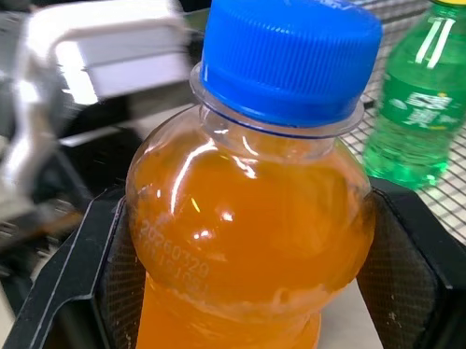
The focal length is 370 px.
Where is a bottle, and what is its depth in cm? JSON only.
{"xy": [251, 206], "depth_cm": 6.6}
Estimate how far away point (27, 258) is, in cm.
12.8
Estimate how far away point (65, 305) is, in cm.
5.8
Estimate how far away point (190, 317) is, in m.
0.08
